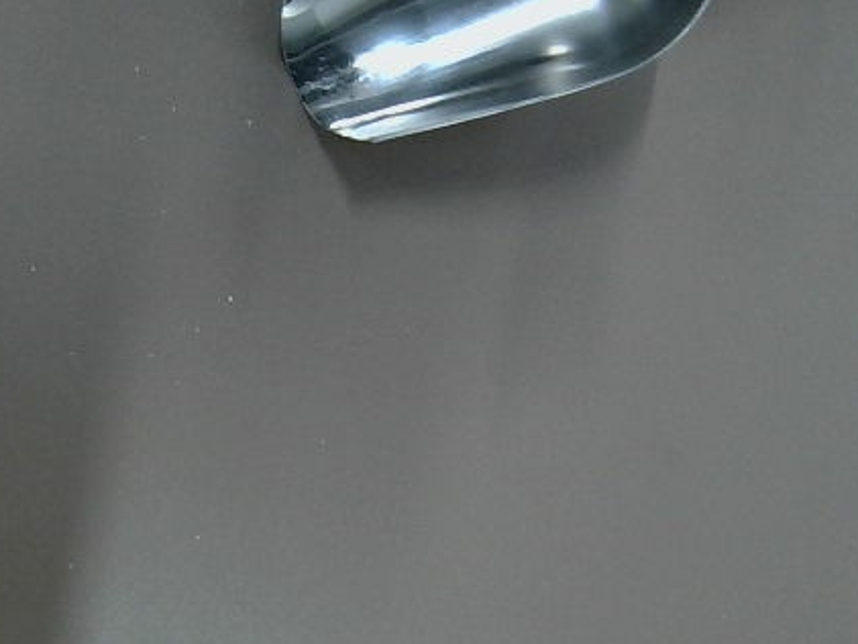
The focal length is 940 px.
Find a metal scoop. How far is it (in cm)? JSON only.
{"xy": [502, 17], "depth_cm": 31.4}
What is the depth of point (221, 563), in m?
0.34
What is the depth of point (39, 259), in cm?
33.3
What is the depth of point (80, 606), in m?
0.34
